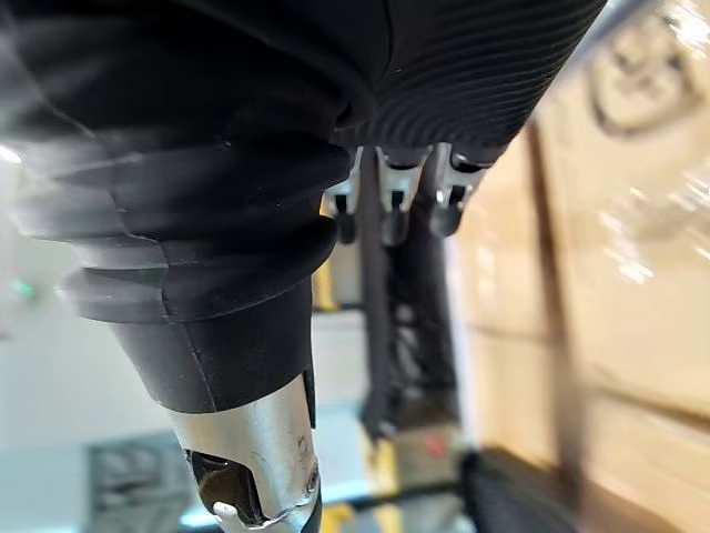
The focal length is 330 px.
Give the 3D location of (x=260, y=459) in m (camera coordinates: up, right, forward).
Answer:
(-0.043, -0.021, 0.082)

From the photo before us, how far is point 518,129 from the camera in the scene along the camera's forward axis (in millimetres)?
88

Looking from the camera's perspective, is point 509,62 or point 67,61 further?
point 509,62

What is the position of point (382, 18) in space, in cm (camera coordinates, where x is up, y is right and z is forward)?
(4.0, 0.5, 5.1)

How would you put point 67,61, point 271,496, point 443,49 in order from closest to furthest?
point 67,61
point 443,49
point 271,496

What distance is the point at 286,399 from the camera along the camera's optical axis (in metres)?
0.08

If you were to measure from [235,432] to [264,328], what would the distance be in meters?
0.03

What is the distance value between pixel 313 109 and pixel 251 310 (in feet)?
0.12

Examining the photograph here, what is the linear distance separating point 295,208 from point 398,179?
0.273 feet

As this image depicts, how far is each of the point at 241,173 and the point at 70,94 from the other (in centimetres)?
2.2

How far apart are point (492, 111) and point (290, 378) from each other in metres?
0.08

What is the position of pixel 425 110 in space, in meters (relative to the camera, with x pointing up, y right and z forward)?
(0.039, 0.018, 0.077)

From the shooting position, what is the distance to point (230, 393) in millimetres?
73

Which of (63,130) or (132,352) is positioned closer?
(63,130)

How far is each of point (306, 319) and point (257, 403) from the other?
0.02 meters

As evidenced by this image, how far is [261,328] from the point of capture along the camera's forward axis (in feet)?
0.23

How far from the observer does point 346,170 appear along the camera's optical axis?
66 millimetres

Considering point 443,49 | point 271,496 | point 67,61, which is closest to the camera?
point 67,61

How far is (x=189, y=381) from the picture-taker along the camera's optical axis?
0.07 m

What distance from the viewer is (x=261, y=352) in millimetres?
71

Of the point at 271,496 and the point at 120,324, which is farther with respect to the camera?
the point at 271,496

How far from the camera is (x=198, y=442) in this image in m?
0.08

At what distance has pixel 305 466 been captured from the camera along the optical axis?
0.09 metres
